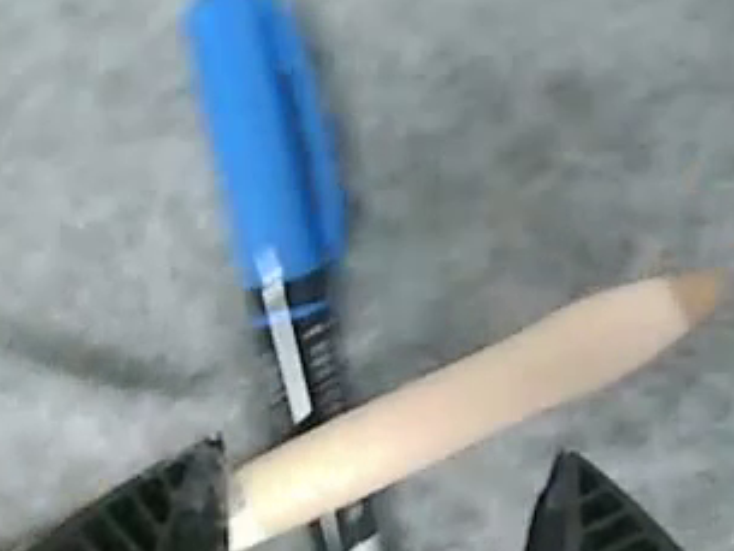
What distance separates the spot at pixel (x=482, y=51) from the camera? Use centimetres. Number only.
Answer: 15.4
Kindly provide the distance between the blue pen @ (x=270, y=174) and the spot at pixel (x=598, y=287). Use centimetres. Number only.
Answer: 5.0
What is the distance between the spot at pixel (x=176, y=34) and the wooden pencil @ (x=484, y=383), measured point to point? Use centimetres. Number only.
Answer: 6.6
need distance the spot at pixel (x=564, y=304) to the spot at pixel (x=44, y=32)
Use centimetres. Number only.
Answer: 8.5
Depth estimate for the blue pen @ (x=270, y=174), please. Use centimetres. Number only.
Answer: 14.8
What's the depth of the spot at pixel (x=44, y=32) in this frame? Use centimetres. Number only.
Answer: 15.6
Is the wooden pencil @ (x=484, y=383) more distant from the camera than 20 centimeters? Reply YES or NO.
Answer: NO
Where along the depth axis is the spot at pixel (x=417, y=78), counting from the camera? Use centimetres. Number only.
Answer: 15.5
